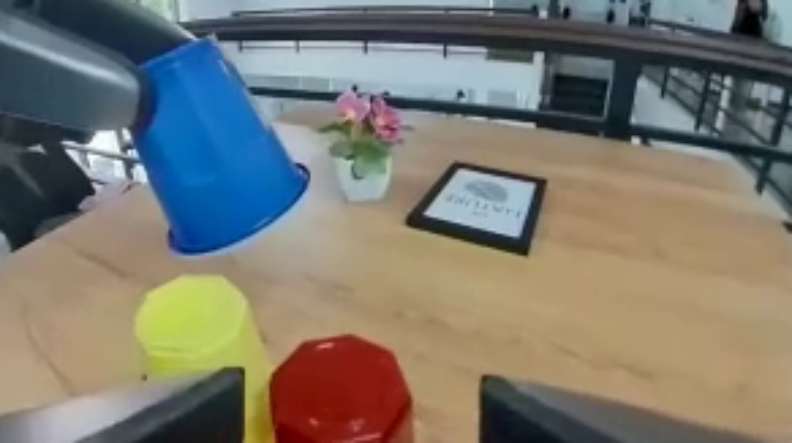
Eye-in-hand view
Looking at the picture, what's the actual width of the blue cup?
A. 15 mm
B. 27 mm
C. 50 mm
D. 93 mm

C. 50 mm

How long is the blue cup in reality?
A. 306 mm
B. 75 mm
C. 152 mm
D. 617 mm

B. 75 mm

